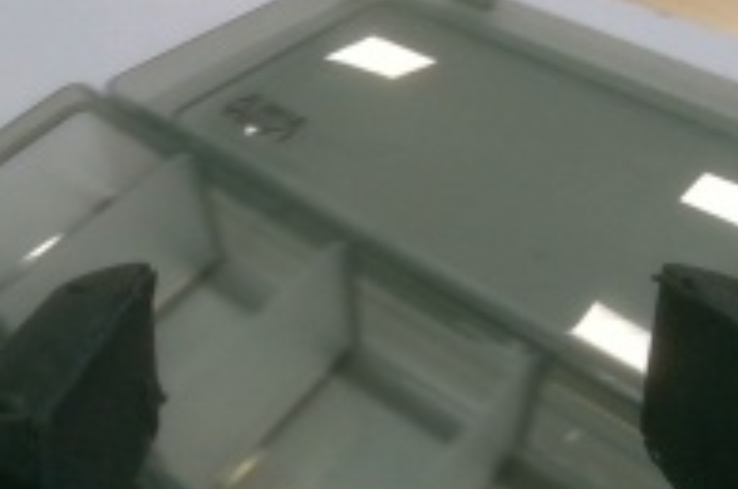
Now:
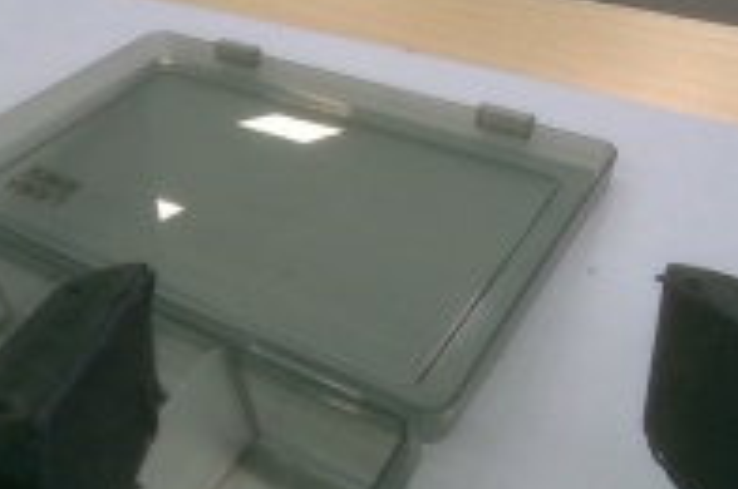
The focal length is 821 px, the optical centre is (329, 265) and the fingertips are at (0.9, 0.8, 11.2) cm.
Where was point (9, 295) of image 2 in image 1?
[225, 239]
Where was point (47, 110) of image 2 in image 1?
[259, 30]
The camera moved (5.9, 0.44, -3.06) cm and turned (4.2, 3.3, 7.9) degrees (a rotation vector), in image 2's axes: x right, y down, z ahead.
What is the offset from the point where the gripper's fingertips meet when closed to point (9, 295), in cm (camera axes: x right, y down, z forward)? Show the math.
Match in image 1: (225, 239)
Lens distortion: small
Corrected for the turn = (225, 239) rotated by (-4.2, -3.3, -7.9) degrees = (178, 317)
Parallax in x = 178 - 9 = 169 px
Pixels from centre = 178 - 329 = -151 px
Depth = (focal length * move right - pixels from centre * move ahead) / parallax = (821 * 5.9 - (-151) * (-3.06)) / 169 = (4843.9 - 462.06) / 169 = 4381.84 / 169 = 25.9 cm
Right of the camera = (x - centre x) * depth / focal length = (9 - 329) * 25.9 / 821 = -10.1 cm
Down from the camera = (y - centre y) * depth / focal length = (295 - 265) * 25.9 / 821 = 0.9 cm
From the fingertips = (right, down, depth) - fingertips = (-10.1, 0.9, 25.9) - (0.9, 0.8, 11.2) = (-11.0, 0.1, 14.7) cm
Between the fingers? no
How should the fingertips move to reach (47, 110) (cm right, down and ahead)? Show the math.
Match in image 1: (259, 30)
Lens distortion: small
Corrected for the turn = (259, 30) rotated by (-4.2, -3.3, -7.9) degrees = (186, 107)
Parallax in x = 186 - 47 = 139 px
Pixels from centre = 186 - 329 = -143 px
Depth = (focal length * move right - pixels from centre * move ahead) / parallax = (821 * 5.9 - (-143) * (-3.06)) / 139 = (4843.9 - 437.58) / 139 = 4406.32 / 139 = 31.7 cm
Right of the camera = (x - centre x) * depth / focal length = (47 - 329) * 31.7 / 821 = -10.9 cm
Down from the camera = (y - centre y) * depth / focal length = (110 - 265) * 31.7 / 821 = -6.0 cm
From the fingertips = (right, down, depth) - fingertips = (-10.9, -6.0, 31.7) - (0.9, 0.8, 11.2) = (-11.8, -6.8, 20.5) cm
Between the fingers? no
